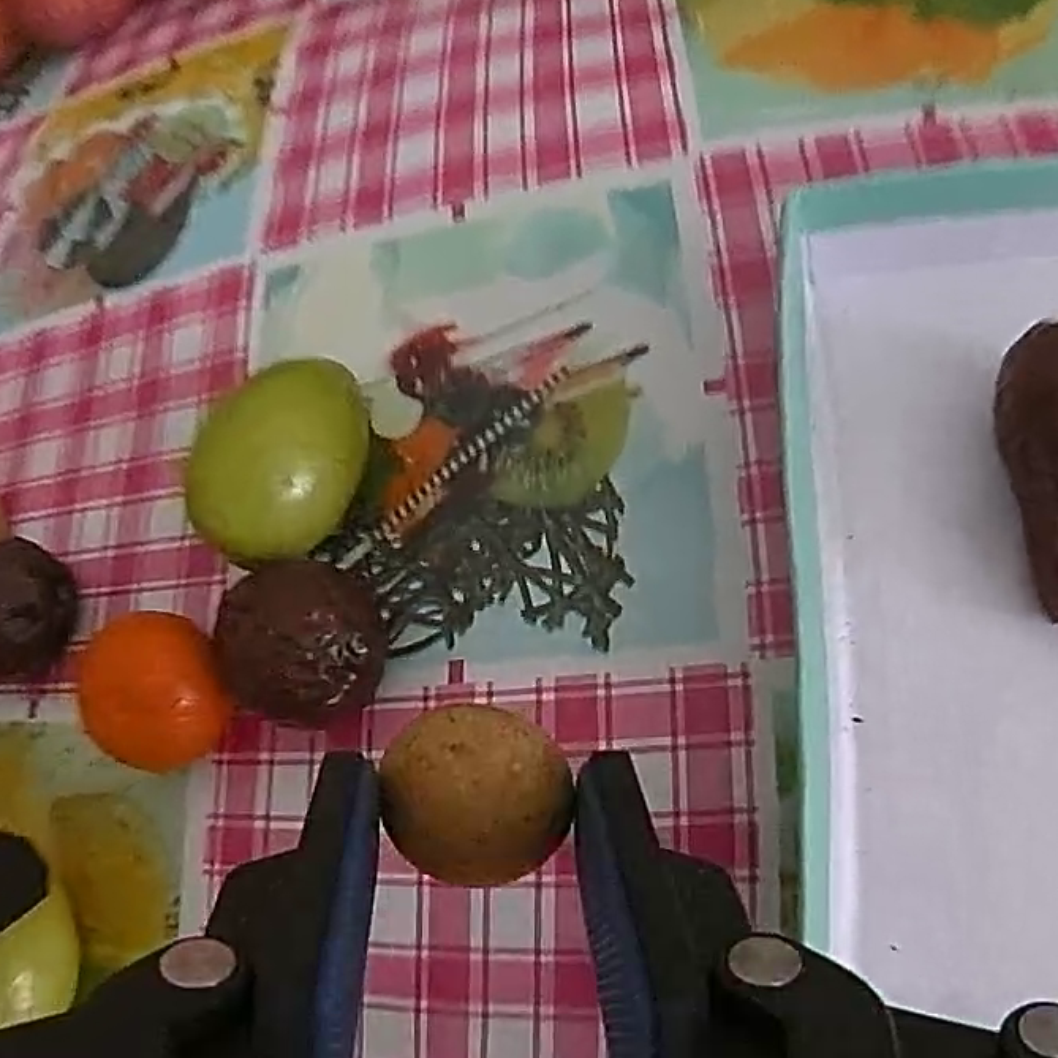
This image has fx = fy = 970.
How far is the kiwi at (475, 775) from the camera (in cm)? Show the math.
Actual span ≈ 2.4 cm
Edge pixels: (475, 702), (475, 887)
Span in pixels = 887 - 702 = 185 px
Depth = focal length · actual span / span in pixels = 970 · 2.4 / 185 = 12.6 cm
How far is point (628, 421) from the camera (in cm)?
21.2
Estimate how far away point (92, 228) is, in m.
0.30
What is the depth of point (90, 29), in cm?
36.2
